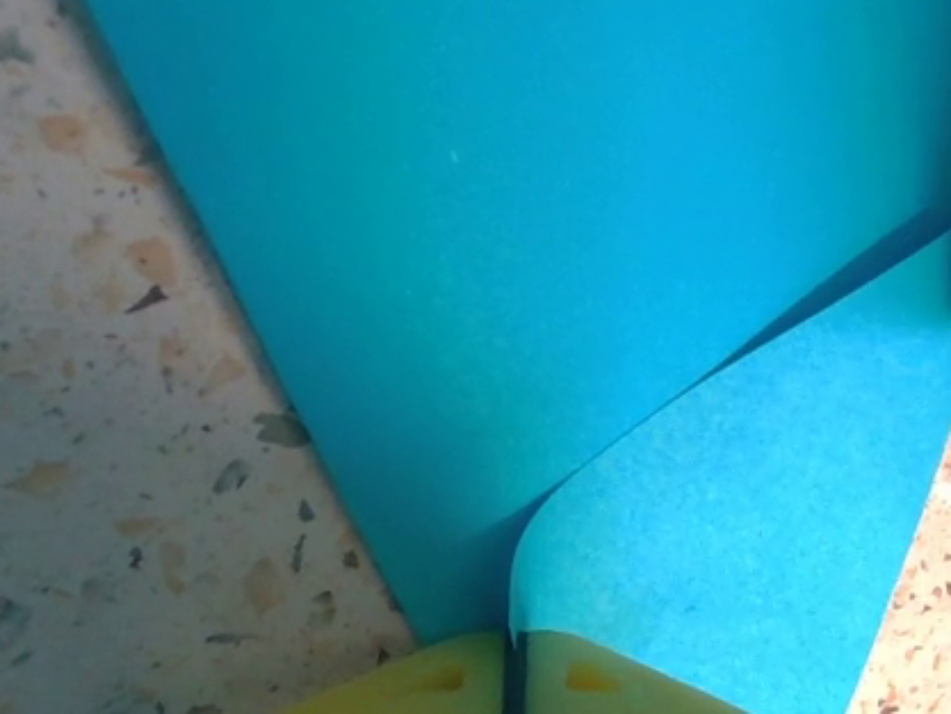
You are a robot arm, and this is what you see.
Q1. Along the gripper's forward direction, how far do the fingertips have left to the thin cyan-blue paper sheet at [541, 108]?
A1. Close to 1.6 cm.

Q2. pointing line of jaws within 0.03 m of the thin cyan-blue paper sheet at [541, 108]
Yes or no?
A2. no

